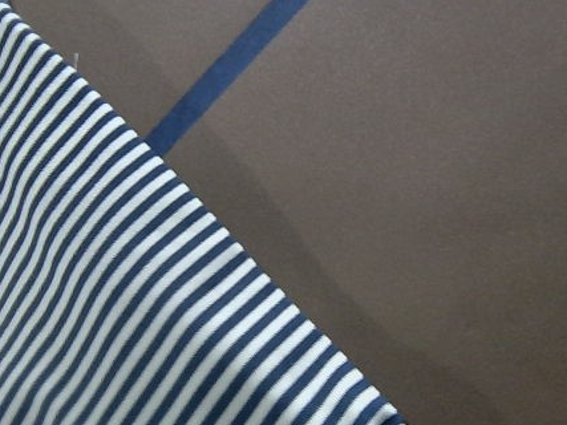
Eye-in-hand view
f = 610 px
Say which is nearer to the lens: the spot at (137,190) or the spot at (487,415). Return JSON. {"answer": "spot at (487,415)"}
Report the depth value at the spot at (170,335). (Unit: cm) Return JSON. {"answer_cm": 17.8}
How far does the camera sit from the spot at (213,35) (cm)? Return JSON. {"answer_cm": 20.9}
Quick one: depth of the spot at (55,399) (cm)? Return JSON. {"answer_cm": 19.2}
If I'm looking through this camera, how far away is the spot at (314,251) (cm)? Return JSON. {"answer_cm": 18.7}
